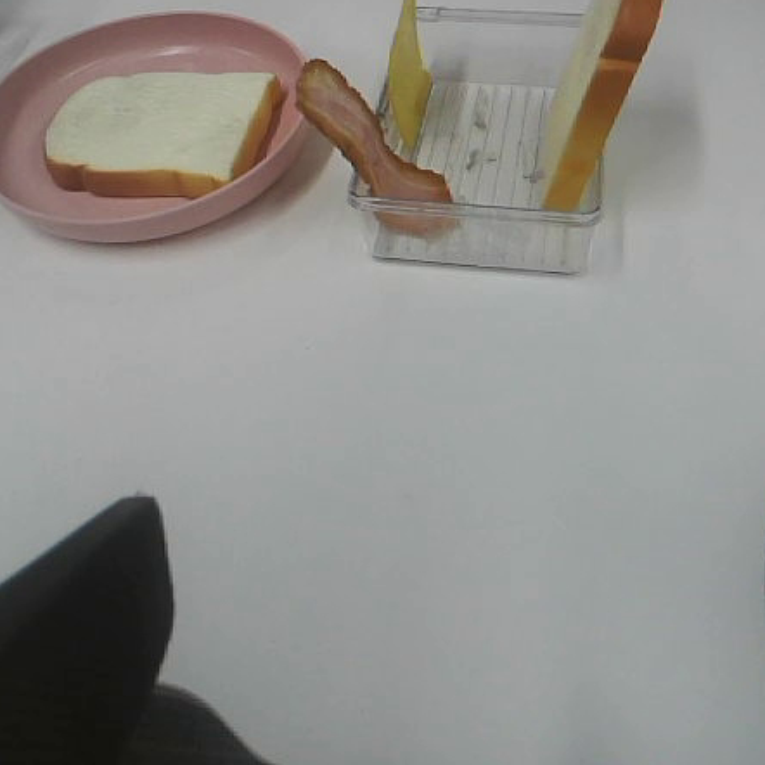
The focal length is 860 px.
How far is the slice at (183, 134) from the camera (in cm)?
50.0
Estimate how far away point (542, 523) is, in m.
0.38
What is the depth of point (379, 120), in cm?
50.3
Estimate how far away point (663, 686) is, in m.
0.33
